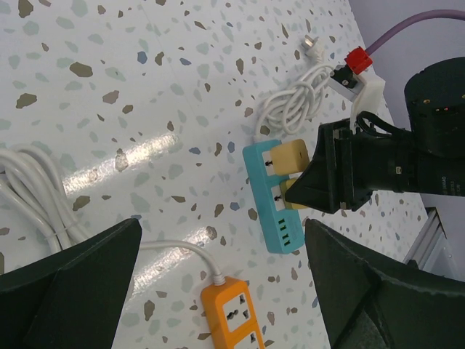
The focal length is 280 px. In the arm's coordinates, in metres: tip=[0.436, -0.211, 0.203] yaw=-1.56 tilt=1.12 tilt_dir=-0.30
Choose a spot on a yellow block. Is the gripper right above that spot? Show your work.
Yellow block: pixel (285, 185)
Spot straight below the gripper: (130, 227)
Error right in the image ≈ 0.191 m
Error up in the image ≈ 0.058 m
Image right, in the arm's axes = (cos(yaw), sin(yaw)) = (cos(-1.56), sin(-1.56)) = (0.011, -1.000)
Image up, in the arm's axes = (-sin(yaw), cos(yaw)) = (1.000, 0.011)
Move = error right · image right + error up · image up = 0.191 · (0.011, -1.000) + 0.058 · (1.000, 0.011) = (0.060, -0.190) m
Goal = tip + move = (0.436, -0.211) + (0.060, -0.190) = (0.496, -0.401) m
Distance to move = √(0.060² + (-0.190)²) = 0.199 m
Lined up (within 0.02 m)? 0.199 ≥ 0.02, so no
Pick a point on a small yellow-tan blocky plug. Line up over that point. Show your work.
Small yellow-tan blocky plug: pixel (289, 156)
Spot straight below the gripper: (130, 227)
Error right in the image ≈ 0.178 m
Error up in the image ≈ 0.092 m
Image right, in the arm's axes = (cos(yaw), sin(yaw)) = (cos(-1.56), sin(-1.56)) = (0.011, -1.000)
Image up, in the arm's axes = (-sin(yaw), cos(yaw)) = (1.000, 0.011)
Move = error right · image right + error up · image up = 0.178 · (0.011, -1.000) + 0.092 · (1.000, 0.011) = (0.094, -0.177) m
Goal = tip + move = (0.436, -0.211) + (0.094, -0.177) = (0.530, -0.388) m
Distance to move = √(0.094² + (-0.177)²) = 0.200 m
Lined up before the move (within 0.02 m)? 0.200 ≥ 0.02, so no
